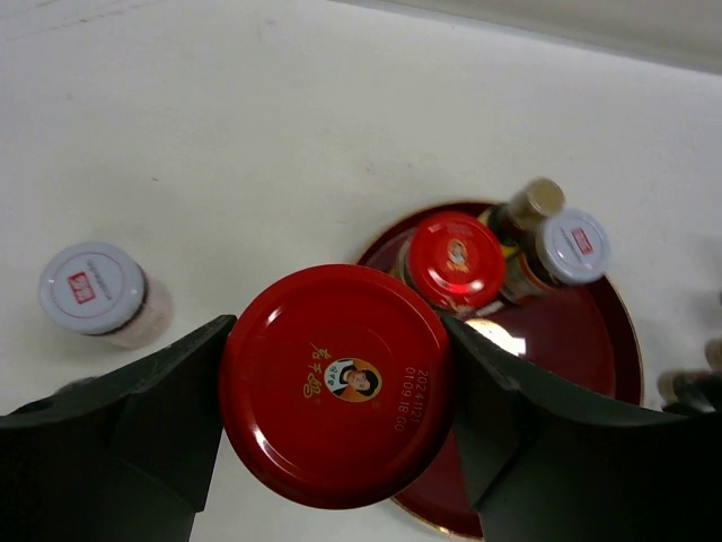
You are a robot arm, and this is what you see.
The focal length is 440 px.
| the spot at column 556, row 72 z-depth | 53 cm |
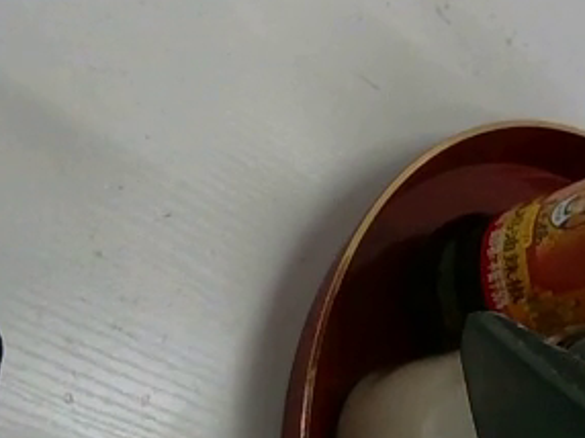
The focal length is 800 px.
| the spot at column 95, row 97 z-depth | 26 cm |
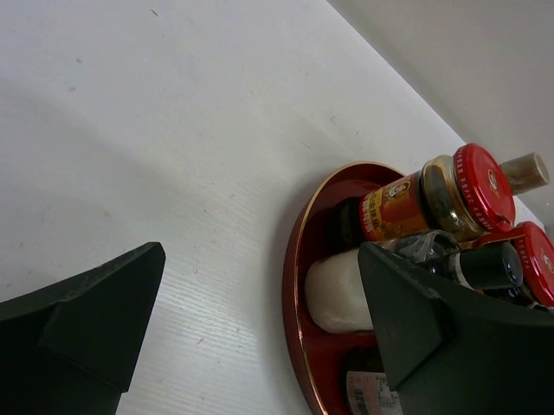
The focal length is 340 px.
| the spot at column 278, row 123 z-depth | 33 cm |
